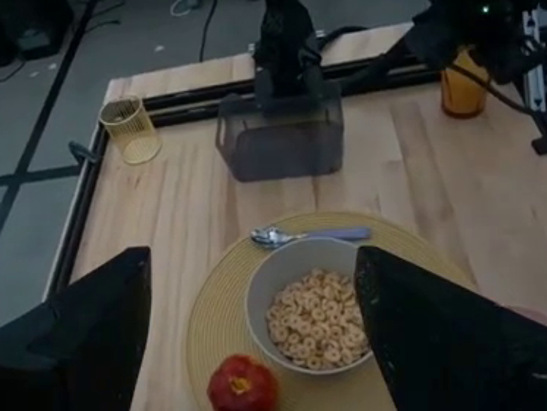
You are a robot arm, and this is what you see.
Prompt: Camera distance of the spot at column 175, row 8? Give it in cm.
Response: about 302.2 cm

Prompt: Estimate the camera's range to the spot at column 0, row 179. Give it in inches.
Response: about 89.1 in

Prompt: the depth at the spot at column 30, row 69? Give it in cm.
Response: about 289.7 cm

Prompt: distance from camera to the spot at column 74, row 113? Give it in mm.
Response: about 2502 mm

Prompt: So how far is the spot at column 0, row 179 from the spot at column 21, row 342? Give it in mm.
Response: about 2589 mm

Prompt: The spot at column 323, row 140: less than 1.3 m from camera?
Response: yes

